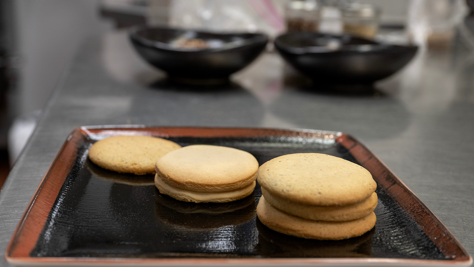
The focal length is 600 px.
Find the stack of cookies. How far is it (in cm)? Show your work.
Pixel: (316, 196)
Opposite edges: (262, 188), (376, 206)
Span in the image = √((376 − 262)² + (206 − 188)²) = 115 px
True span ≈ 6.3 cm
Distance from the camera = focal length × true span / span in the image = 600 × 6.3 / 115 = 32.9 cm
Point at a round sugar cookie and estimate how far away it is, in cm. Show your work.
Pixel: (315, 179)
Opposite edges: (257, 173), (376, 186)
Span in the image = √((376 − 257)² + (186 − 173)²) = 120 px
True span ≈ 6.6 cm
Distance from the camera = focal length × true span / span in the image = 600 × 6.6 / 120 = 33.0 cm
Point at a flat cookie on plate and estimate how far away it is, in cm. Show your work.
Pixel: (130, 153)
Opposite edges: (88, 155), (180, 147)
Span in the image = √((180 − 88)² + (155 − 147)²) = 92 px
True span ≈ 6.2 cm
Distance from the camera = focal length × true span / span in the image = 600 × 6.2 / 92 = 40.4 cm
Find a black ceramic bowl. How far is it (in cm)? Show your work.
Pixel: (341, 58)
Opposite edges: (276, 48), (405, 63)
Span in the image = √((405 − 276)² + (63 − 48)²) = 130 px
True span ≈ 14.1 cm
Distance from the camera = focal length × true span / span in the image = 600 × 14.1 / 130 = 65.1 cm
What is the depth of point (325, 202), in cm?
31.7
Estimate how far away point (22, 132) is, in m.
0.860
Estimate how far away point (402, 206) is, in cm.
34.9
